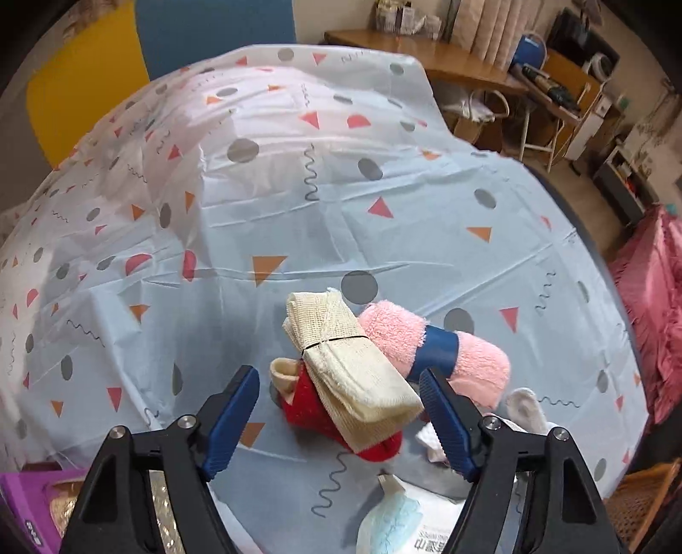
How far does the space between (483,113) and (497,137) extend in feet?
0.560

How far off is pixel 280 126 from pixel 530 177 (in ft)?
1.216

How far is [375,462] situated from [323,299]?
12.5cm

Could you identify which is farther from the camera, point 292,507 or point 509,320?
point 509,320

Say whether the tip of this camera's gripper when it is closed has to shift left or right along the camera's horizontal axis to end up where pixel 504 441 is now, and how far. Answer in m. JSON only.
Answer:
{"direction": "right", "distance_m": 0.050}

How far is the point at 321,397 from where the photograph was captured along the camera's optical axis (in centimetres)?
14.3

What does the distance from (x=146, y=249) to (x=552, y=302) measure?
46.4 cm

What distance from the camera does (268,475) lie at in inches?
6.45

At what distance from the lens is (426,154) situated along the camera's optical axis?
0.979 feet

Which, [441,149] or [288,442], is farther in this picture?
[441,149]

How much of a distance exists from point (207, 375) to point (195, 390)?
0.017 meters

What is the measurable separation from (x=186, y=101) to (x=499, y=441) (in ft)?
1.547

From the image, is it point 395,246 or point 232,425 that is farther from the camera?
point 395,246

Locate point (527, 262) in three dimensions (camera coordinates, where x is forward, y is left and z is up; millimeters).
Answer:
(240, -215, 40)

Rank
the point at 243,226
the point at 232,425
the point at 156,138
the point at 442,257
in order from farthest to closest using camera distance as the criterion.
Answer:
1. the point at 156,138
2. the point at 442,257
3. the point at 243,226
4. the point at 232,425

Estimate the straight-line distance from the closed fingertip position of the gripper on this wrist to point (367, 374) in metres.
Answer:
0.018

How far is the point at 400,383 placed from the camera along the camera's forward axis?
0.442ft

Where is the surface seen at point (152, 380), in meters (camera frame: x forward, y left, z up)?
(0.177, 0.161, -0.071)

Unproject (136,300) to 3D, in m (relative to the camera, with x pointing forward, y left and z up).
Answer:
(0.203, 0.200, -0.003)

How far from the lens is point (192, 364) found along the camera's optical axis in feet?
0.574

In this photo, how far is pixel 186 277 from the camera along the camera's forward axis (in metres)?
0.186

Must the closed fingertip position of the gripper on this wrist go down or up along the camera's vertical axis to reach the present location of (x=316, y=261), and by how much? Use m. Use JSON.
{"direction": "up", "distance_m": 0.067}

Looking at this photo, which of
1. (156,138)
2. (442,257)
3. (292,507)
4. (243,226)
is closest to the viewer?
(292,507)

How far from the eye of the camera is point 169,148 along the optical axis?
9.63 inches

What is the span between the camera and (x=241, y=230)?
20.5 centimetres

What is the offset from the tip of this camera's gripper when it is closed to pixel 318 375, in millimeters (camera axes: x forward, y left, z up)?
(13, 11, -9)

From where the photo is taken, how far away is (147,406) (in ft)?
0.529
